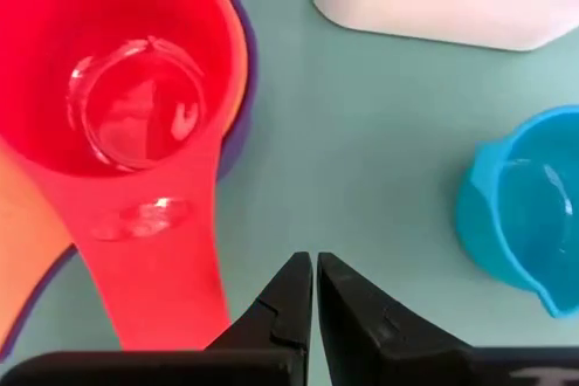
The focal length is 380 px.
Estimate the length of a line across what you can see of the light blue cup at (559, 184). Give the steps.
True size ≈ 7.4 cm
Endpoints: (559, 108), (559, 316)
Apparent size = 316 - 108 = 208 px
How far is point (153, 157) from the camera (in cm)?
14.5
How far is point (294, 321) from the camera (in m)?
0.067
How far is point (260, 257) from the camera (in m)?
0.164
